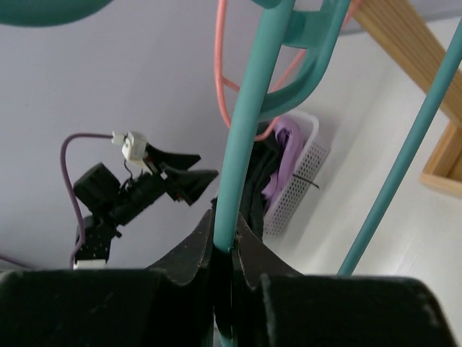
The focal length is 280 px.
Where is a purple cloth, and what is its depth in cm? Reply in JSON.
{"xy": [287, 131], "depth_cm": 61.9}
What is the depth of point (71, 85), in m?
0.693
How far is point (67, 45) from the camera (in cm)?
66.5
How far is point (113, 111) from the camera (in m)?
0.750
